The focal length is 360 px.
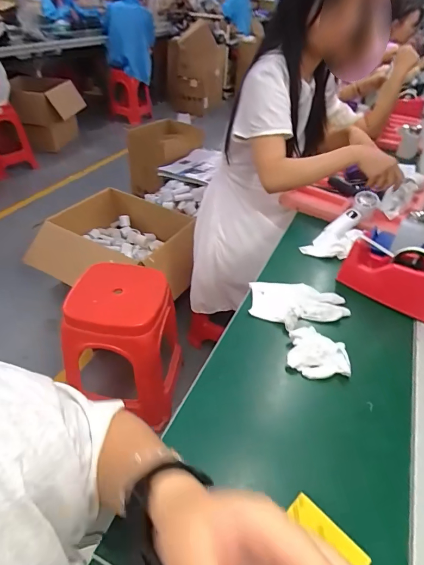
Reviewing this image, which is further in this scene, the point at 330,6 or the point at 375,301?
the point at 330,6

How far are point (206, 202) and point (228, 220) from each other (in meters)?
0.109

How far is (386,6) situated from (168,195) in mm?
1144

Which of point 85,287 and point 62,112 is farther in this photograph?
point 62,112

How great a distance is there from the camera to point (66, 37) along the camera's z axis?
228.4 centimetres

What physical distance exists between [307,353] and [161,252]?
3.154 feet

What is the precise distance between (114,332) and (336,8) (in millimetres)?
924

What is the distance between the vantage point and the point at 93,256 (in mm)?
1462

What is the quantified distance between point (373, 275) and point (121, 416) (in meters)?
0.511

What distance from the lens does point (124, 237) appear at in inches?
68.51

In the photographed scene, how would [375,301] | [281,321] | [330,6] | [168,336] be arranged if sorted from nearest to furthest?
[281,321] < [375,301] < [330,6] < [168,336]

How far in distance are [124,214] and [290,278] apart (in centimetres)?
116.1

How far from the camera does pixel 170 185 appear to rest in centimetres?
181.3

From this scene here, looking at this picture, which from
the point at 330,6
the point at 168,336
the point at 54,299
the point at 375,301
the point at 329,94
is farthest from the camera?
the point at 54,299

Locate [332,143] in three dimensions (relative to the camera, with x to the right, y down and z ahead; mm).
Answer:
(370, -427, 1109)

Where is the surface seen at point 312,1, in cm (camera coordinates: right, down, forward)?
(20.9, -58.2, 74.7)

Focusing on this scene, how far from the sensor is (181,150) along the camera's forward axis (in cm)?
205.2

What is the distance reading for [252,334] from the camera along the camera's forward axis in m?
0.623

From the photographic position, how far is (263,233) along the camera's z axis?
1.069 m

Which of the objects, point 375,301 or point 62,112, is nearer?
point 375,301

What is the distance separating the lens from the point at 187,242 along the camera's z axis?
4.540 ft

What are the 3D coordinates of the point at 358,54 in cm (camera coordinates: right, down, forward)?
(39.3, -61.2, 97.0)

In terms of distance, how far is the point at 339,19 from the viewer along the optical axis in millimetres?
809
